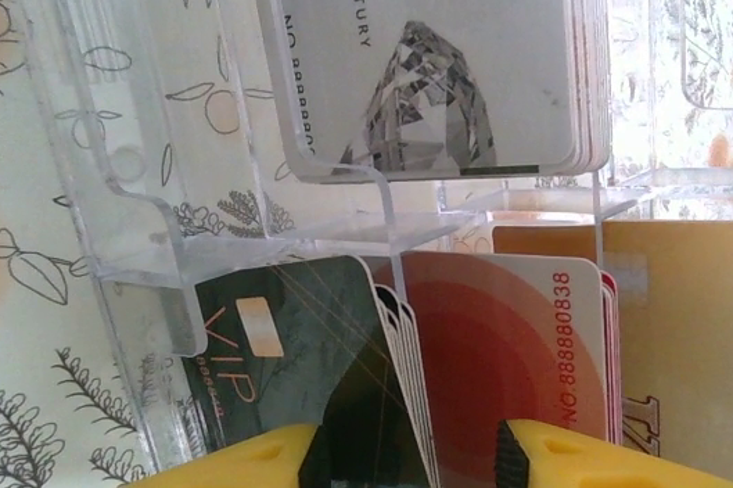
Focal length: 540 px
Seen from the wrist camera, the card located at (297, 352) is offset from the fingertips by 19 mm to the left.
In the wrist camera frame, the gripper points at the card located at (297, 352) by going up.
